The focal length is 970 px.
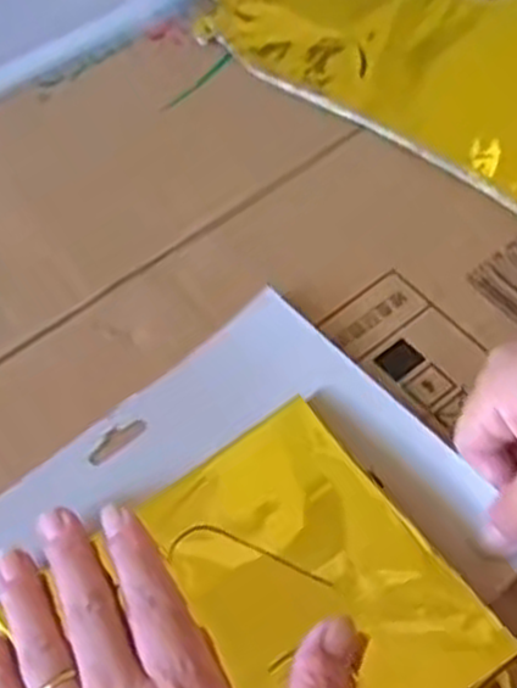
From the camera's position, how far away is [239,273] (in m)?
0.455

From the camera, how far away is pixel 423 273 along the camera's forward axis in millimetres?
453

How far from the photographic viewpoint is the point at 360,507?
373mm

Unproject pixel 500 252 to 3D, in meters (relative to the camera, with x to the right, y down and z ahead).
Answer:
(0.117, -0.044, 0.462)

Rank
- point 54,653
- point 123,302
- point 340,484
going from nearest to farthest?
point 54,653 → point 340,484 → point 123,302

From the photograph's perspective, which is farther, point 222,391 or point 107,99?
point 107,99

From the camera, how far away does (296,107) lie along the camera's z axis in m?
0.518

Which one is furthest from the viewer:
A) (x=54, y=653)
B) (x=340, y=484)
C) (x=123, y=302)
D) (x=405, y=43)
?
(x=405, y=43)

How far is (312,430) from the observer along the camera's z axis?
39.3 cm

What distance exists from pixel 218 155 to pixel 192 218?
47mm

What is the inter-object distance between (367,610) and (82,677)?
0.337 ft

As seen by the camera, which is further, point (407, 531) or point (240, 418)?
point (240, 418)

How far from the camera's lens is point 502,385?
1.153 feet

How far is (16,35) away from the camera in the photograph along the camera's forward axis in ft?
2.365

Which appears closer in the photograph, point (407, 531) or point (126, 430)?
point (407, 531)

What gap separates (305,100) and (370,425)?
202 mm

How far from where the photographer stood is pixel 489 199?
477 millimetres

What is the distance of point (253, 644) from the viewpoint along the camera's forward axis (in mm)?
351

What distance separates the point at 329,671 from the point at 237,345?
15.4 centimetres

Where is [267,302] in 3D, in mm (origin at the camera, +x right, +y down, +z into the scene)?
(5, -18, 434)

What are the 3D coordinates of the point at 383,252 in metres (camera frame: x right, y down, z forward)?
(0.060, -0.043, 0.460)

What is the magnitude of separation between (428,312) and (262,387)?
88 mm

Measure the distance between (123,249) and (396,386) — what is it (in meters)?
0.144
